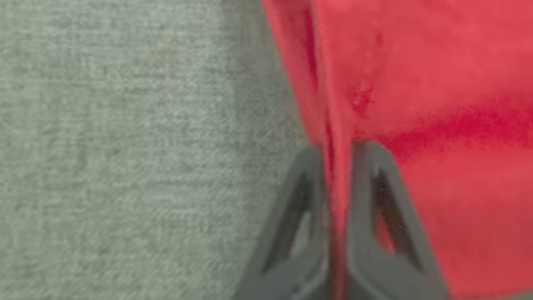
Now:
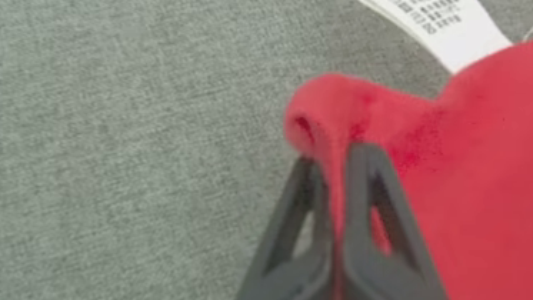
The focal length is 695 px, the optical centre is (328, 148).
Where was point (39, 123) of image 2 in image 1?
out of view
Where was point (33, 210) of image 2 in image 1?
out of view
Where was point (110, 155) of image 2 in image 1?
out of view
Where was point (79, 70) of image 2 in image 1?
out of view
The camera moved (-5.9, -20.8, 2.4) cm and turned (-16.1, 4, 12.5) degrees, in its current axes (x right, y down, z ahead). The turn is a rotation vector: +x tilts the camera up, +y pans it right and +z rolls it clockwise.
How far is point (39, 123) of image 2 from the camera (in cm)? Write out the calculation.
Match in image 1: out of view, so can't triangulate
Depth by eye ≈ 16.1 cm
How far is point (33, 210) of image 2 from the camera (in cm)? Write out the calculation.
Match in image 1: out of view, so can't triangulate
Depth by eye ≈ 15.1 cm
